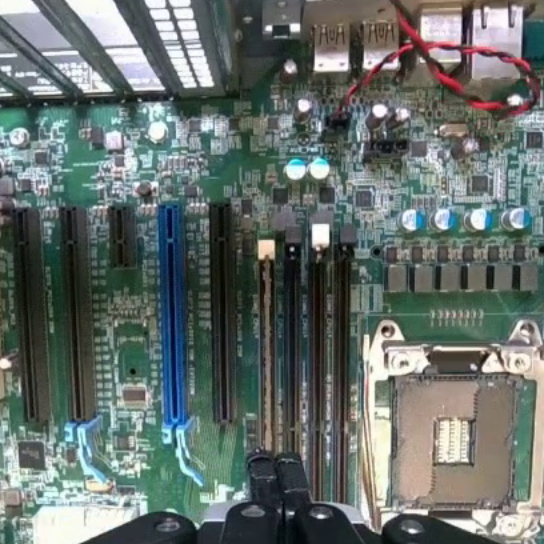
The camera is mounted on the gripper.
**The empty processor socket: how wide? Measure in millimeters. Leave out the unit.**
48

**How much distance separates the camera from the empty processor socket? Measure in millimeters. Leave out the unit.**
218

